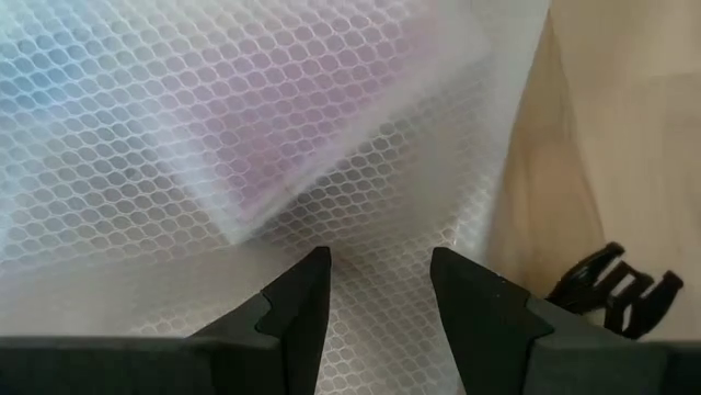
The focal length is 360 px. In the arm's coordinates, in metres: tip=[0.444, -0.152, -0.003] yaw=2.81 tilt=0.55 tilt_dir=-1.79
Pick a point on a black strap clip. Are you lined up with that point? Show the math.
Black strap clip: at (613, 291)
Going straight down, the gripper lands at: (385, 262)
Offset right in the image ≈ 0.068 m
Offset up in the image ≈ -0.009 m
Image right, in the arm's axes = (cos(yaw), sin(yaw)) = (cos(2.81), sin(2.81)) = (-0.946, 0.326)
Image up, in the arm's axes = (-sin(yaw), cos(yaw)) = (-0.326, -0.946)
Move = offset right × image right + offset up × image up = 0.068 × (-0.946, 0.326) + (-0.009) × (-0.326, -0.946) = (-0.061, 0.031) m
Target = tip + move = (0.444, -0.152) + (-0.061, 0.031) = (0.383, -0.121) m
Length of the move = √((-0.061)² + 0.031²) = 0.068 m
Lined up (within 0.02 m)? 0.068 ≥ 0.02, so no
